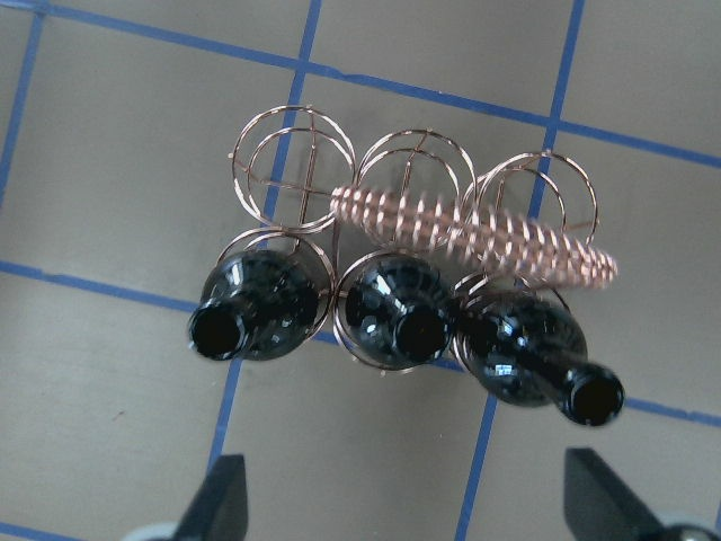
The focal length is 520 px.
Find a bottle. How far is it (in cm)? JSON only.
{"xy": [522, 344], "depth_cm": 30.7}
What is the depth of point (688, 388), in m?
0.49
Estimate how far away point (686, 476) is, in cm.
48.9
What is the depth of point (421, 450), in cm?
48.4
